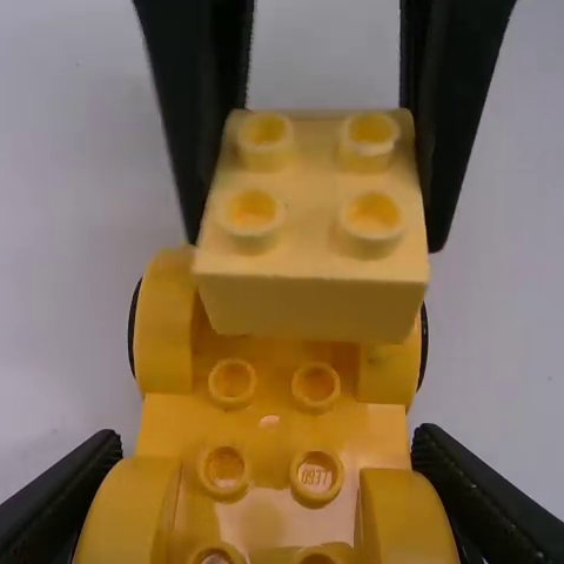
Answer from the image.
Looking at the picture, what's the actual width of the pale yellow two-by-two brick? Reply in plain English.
The pale yellow two-by-two brick: about 3.2 cm.
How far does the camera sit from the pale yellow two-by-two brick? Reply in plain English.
About 6.2 cm from the camera.
